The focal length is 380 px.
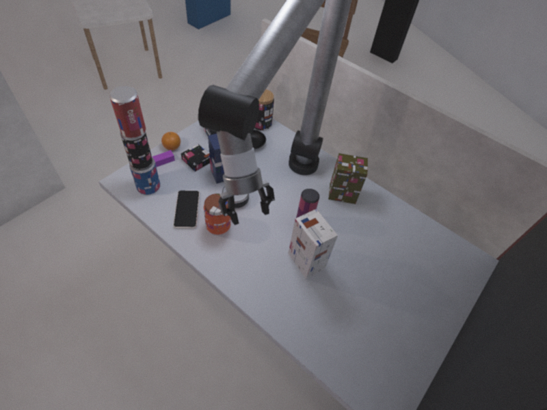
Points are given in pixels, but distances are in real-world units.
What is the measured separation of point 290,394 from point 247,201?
34.26 inches

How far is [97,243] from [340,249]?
132.3cm

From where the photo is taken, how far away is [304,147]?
121.7 centimetres

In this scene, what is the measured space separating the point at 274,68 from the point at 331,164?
67.0 cm

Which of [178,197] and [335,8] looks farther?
[178,197]

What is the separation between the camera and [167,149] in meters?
1.32

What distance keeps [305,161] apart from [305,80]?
1.179 feet

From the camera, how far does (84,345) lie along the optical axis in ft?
5.25

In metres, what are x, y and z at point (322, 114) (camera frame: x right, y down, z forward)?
(0.146, -0.270, 1.139)

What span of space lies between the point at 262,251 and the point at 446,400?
574 mm

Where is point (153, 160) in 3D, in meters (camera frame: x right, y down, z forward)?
(-0.357, -0.131, 1.137)

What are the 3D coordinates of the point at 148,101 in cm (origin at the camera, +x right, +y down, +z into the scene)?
(-84.4, -70.1, 258.2)

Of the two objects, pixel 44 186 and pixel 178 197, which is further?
pixel 44 186

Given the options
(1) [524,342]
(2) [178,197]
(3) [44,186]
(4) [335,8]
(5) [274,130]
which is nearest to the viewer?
(1) [524,342]

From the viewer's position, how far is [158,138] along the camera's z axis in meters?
2.38

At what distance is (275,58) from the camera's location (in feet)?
2.31

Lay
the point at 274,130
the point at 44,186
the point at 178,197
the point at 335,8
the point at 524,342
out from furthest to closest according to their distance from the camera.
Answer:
the point at 44,186, the point at 274,130, the point at 178,197, the point at 335,8, the point at 524,342

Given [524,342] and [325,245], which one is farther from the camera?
[325,245]

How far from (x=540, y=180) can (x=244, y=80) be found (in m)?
0.90

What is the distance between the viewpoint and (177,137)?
1290mm

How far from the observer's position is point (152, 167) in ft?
3.69

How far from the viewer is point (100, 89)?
2623 millimetres

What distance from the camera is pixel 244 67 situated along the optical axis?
0.69 m
